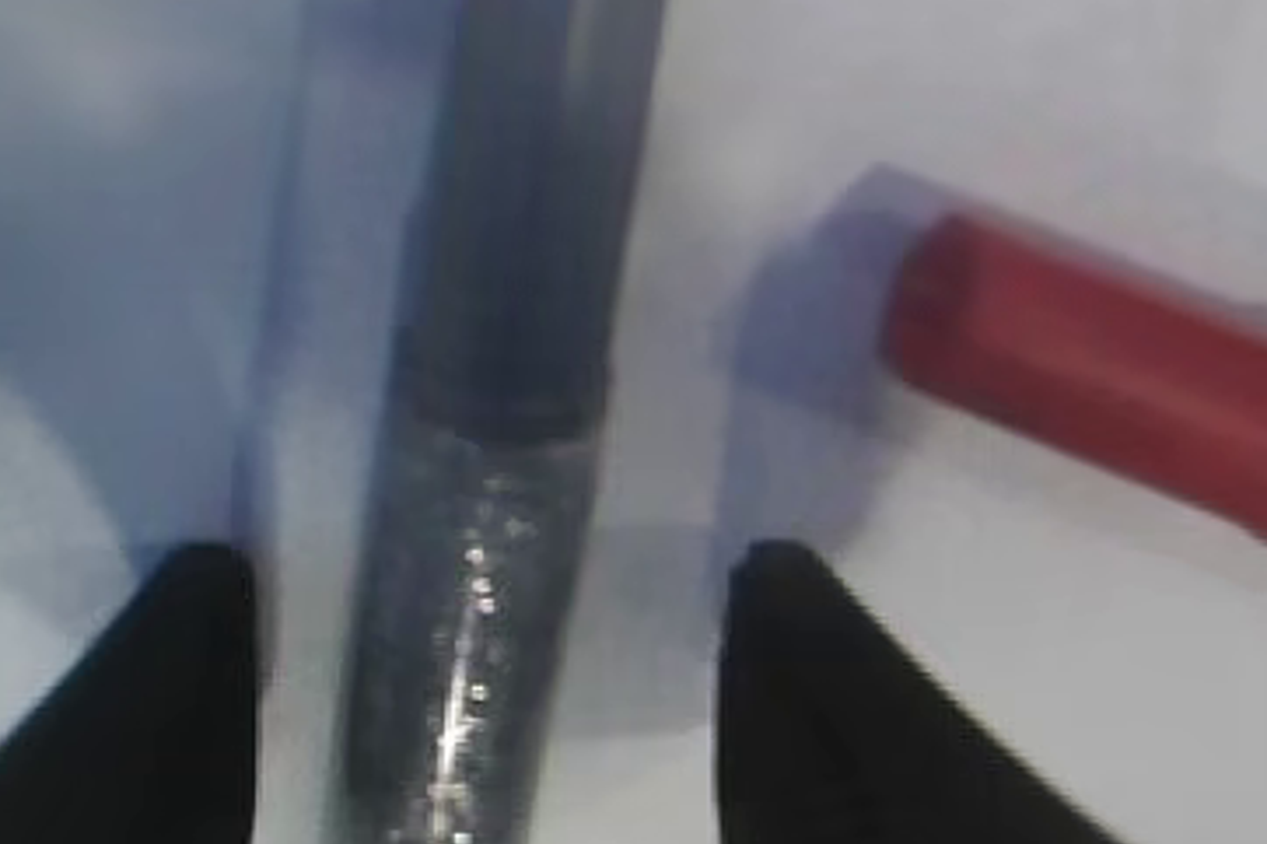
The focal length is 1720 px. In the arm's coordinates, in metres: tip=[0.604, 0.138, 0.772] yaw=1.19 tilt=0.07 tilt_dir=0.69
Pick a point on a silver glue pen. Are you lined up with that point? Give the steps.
Silver glue pen: pixel (474, 583)
Going straight down, the gripper lands at: (489, 666)
Error right in the image: about -0.003 m
Error up in the image: about 0.012 m
Image right, in the arm's axes = (cos(yaw), sin(yaw)) = (cos(1.19), sin(1.19)) = (0.372, 0.928)
Image up, in the arm's axes = (-sin(yaw), cos(yaw)) = (-0.928, 0.372)
Move = error right * image right + error up * image up = -0.003 * (0.372, 0.928) + 0.012 * (-0.928, 0.372) = (-0.012, 0.002) m
Goal = tip + move = (0.604, 0.138) + (-0.012, 0.002) = (0.592, 0.140) m
Length of the move = sqrt((-0.012)^2 + 0.002^2) = 0.012 m
Lined up (within 0.02 m)? 0.012 < 0.02, so yes
